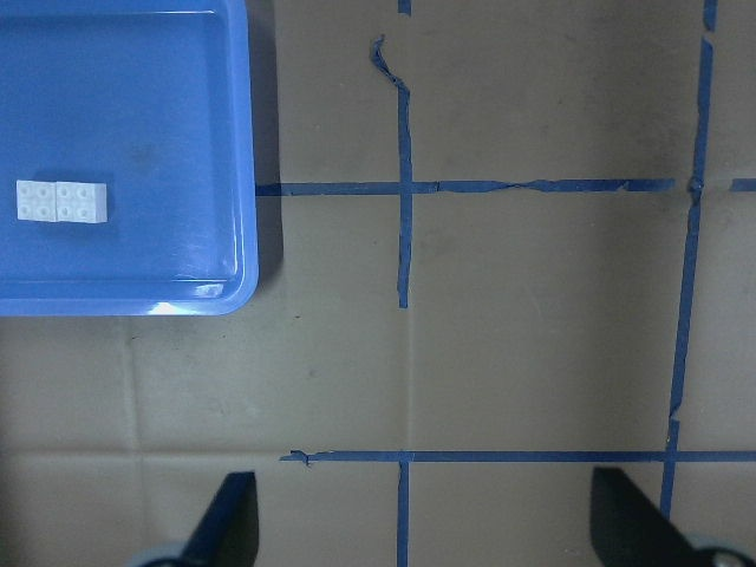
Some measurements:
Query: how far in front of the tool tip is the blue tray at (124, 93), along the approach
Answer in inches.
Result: 11.9
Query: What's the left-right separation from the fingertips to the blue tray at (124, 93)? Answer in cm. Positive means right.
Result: -22.2
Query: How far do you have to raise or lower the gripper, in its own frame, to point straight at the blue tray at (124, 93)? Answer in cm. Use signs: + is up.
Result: 18.6
